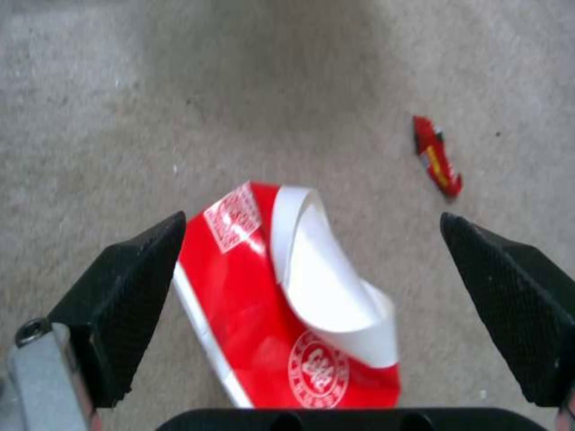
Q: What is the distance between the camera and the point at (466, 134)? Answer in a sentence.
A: The point at (466, 134) has a depth from the camera of 29.8 cm.
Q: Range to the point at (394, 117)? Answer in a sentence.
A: From where the picture was taken, the point at (394, 117) is about 28.1 cm away.
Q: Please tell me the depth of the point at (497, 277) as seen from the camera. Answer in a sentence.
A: The distance from the camera to the point at (497, 277) is 8.9 cm.
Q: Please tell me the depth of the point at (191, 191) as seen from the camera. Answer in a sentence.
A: Measured from the camera, the point at (191, 191) is 21.2 cm away.
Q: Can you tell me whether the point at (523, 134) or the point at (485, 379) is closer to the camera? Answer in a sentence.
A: Looking at the point at (523, 134) and the point at (485, 379), what sits nearer the lens is the point at (485, 379).
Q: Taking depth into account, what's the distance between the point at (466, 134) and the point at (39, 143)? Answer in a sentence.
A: The point at (466, 134) and the point at (39, 143) are 36.5 cm apart.
